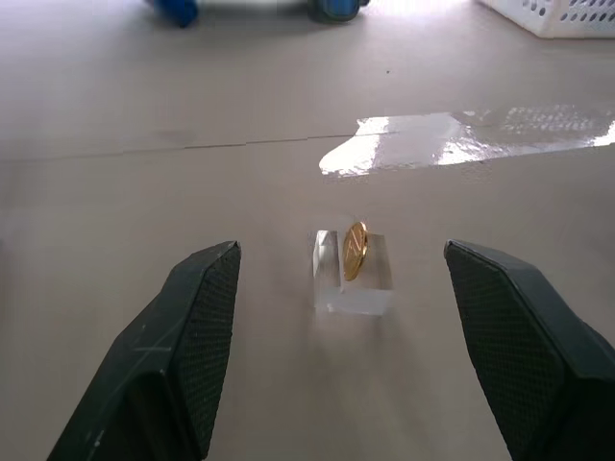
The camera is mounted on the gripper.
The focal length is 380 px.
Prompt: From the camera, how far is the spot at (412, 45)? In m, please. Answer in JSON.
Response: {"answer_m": 0.34}

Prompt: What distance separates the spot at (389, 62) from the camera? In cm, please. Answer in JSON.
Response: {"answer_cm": 31}

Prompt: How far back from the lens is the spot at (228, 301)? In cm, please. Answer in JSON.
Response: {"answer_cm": 9}

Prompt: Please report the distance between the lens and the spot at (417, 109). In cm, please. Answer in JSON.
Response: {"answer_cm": 25}

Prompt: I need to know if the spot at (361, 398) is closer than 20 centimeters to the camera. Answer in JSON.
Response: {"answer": true}

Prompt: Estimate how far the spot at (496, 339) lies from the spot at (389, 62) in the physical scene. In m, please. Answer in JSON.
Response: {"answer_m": 0.29}

